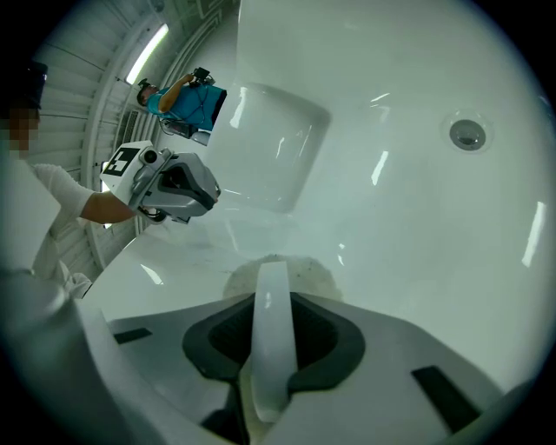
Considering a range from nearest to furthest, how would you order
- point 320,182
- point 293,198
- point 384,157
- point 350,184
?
1. point 384,157
2. point 350,184
3. point 320,182
4. point 293,198

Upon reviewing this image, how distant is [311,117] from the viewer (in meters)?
0.440

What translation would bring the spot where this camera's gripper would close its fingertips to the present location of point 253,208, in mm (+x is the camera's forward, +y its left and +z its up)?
(475, 103, 141)

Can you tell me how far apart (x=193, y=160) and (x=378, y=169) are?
0.348 metres

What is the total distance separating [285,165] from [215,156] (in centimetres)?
34.4

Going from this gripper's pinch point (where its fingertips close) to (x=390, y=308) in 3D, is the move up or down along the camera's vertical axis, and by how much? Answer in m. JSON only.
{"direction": "down", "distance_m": 0.086}

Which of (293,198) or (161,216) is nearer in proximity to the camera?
(161,216)

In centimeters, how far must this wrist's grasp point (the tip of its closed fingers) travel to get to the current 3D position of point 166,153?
23.4

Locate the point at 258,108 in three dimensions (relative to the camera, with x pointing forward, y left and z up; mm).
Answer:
(467, 86, 534)

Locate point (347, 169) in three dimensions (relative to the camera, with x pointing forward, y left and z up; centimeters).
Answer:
(32.3, -19.2, 16.0)

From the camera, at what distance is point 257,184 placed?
570mm

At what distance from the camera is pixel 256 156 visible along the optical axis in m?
0.539

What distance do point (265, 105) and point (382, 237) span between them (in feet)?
2.174

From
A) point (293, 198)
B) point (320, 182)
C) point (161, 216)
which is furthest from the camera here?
point (293, 198)

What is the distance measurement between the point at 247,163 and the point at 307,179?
27.8cm

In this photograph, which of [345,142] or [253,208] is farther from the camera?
[253,208]

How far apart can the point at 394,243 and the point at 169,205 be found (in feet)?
1.118

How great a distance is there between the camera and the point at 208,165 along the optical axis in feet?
1.862

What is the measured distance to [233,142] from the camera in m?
0.530

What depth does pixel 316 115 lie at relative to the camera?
42.4 centimetres

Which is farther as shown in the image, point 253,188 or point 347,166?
point 253,188

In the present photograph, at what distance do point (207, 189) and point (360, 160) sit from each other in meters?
0.353

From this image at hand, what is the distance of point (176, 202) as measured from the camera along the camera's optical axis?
0.123m

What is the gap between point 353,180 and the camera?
0.300 meters

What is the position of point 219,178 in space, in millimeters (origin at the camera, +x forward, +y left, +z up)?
(582, 280, 236)

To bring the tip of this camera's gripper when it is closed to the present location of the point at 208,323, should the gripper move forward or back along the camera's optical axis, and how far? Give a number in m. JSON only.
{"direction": "back", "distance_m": 0.048}

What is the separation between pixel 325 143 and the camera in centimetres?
43.0
